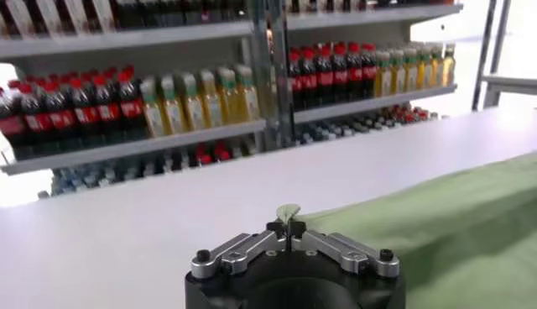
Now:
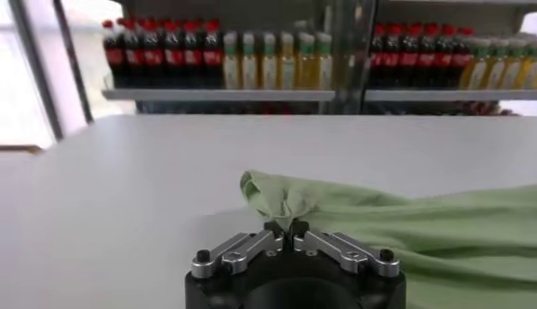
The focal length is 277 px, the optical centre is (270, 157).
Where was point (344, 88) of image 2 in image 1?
[273, 115]
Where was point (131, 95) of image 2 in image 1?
[39, 165]
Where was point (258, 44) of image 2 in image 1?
[179, 86]
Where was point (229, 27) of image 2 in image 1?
[146, 73]
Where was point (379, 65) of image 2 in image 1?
[301, 88]
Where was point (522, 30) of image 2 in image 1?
[412, 40]
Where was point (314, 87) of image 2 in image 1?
[244, 120]
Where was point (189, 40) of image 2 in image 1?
[101, 95]
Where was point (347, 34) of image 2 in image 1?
[265, 63]
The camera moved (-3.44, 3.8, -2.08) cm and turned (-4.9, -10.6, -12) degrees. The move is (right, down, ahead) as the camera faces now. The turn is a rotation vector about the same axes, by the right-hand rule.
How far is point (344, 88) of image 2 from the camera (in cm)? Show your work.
In image 1: (273, 115)
Lens distortion: small
Without the rotation = (273, 115) rotated by (4.9, 10.6, 12) degrees = (337, 96)
Disparity in y = 96 - 88 = 8 px, too small to triangulate
Depth ~ 102.1 cm
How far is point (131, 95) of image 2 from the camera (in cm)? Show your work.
In image 1: (39, 165)
Lens distortion: small
Without the rotation = (39, 165) rotated by (4.9, 10.6, 12) degrees = (119, 104)
Disparity in x = 119 - 131 = -12 px
Pixels from centre = 119 - 270 = -151 px
Depth = (focal length * move right - pixels from centre * move ahead) / disparity = (277 * (-3.44) - (-151) * (-2.08)) / (-12) = (-952.88 - 314.08) / (-12) = -1266.96 / (-12) = 105.6 cm
